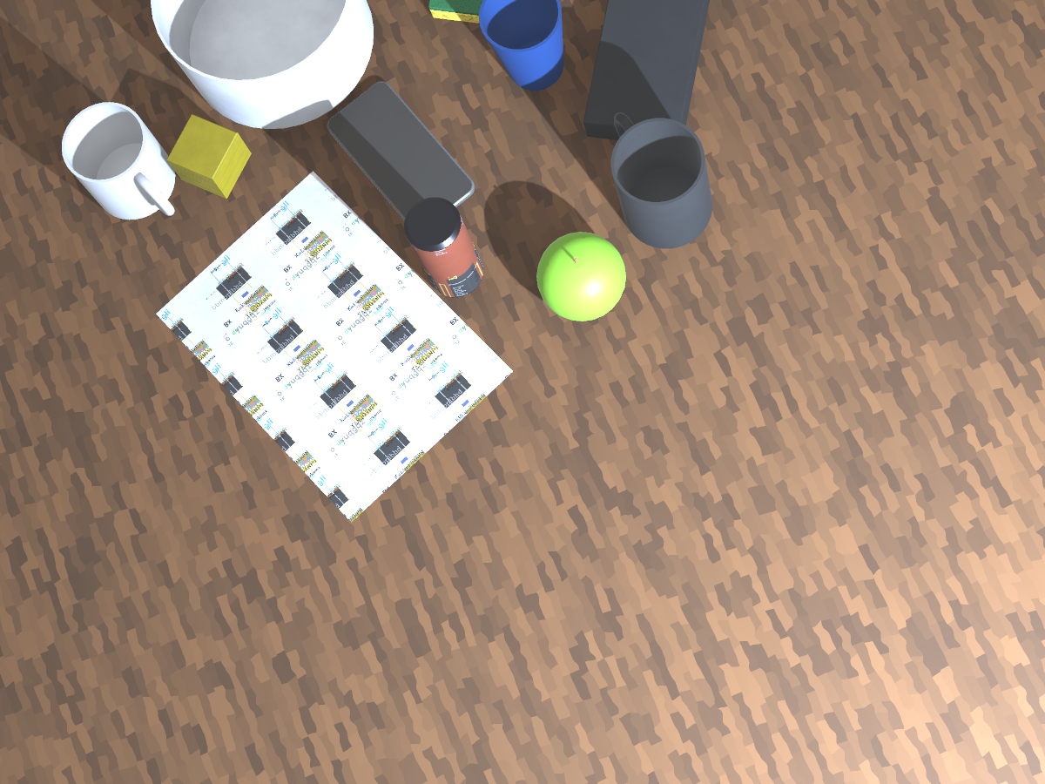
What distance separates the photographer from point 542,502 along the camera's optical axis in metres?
2.052

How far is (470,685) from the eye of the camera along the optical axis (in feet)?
6.598

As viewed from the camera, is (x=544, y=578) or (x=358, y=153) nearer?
(x=544, y=578)

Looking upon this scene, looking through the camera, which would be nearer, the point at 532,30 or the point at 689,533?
the point at 689,533

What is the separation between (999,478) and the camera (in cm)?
199.7

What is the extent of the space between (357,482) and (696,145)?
0.448 m

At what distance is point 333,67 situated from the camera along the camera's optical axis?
7.028ft

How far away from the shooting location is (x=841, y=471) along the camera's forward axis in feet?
6.626

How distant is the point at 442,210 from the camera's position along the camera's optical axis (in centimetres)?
200.8

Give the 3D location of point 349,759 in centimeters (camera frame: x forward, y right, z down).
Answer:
(200.7, -15.8, 33.5)

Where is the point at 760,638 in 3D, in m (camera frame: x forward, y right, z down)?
(1.985, 0.215, 0.223)

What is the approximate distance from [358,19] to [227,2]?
0.584 feet

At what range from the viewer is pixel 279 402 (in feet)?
6.952

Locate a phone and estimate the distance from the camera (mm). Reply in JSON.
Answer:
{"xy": [398, 151], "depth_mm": 2171}

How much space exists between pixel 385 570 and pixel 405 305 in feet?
0.859

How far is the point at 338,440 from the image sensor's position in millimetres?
2099

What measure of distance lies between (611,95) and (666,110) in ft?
0.184

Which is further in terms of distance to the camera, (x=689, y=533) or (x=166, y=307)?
(x=166, y=307)
